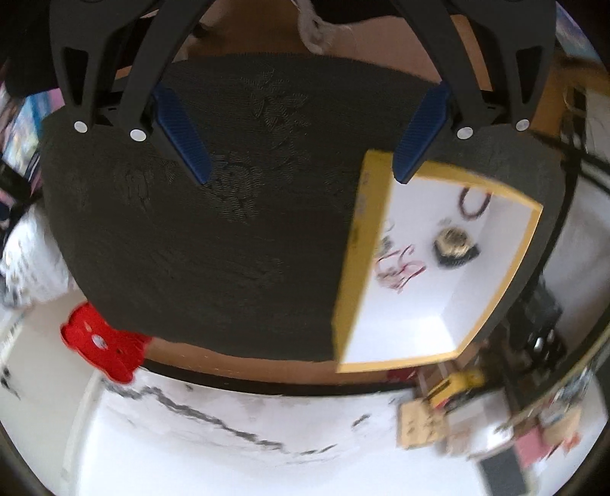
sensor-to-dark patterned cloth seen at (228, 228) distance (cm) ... 32
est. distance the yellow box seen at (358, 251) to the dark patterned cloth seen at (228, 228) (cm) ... 18
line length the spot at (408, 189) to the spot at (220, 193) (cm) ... 25
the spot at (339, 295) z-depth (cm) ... 39
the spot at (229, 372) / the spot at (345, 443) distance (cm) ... 94
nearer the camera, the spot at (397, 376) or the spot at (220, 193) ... spot at (220, 193)
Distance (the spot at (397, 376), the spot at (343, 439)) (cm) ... 57
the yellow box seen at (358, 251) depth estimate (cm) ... 28
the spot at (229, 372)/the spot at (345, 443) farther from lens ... spot at (229, 372)
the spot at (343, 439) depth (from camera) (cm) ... 114
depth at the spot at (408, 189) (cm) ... 29
